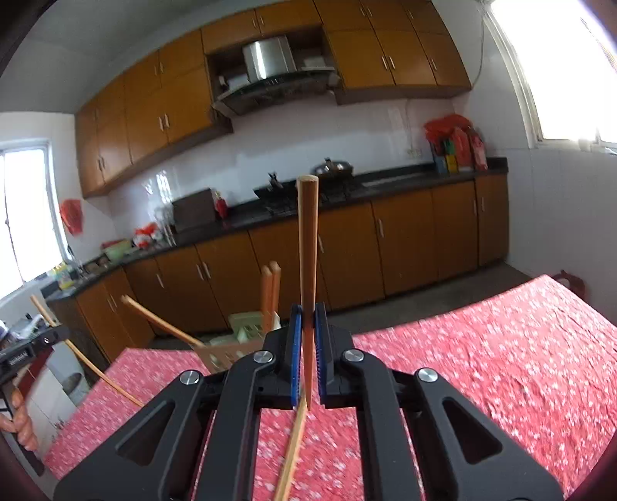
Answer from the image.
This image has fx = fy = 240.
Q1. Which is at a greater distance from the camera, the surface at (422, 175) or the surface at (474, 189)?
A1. The surface at (422, 175).

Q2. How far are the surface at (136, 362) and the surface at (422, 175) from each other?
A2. 2.02 meters.

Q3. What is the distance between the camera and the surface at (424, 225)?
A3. 1.41 meters.

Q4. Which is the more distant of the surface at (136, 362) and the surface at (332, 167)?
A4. The surface at (332, 167).

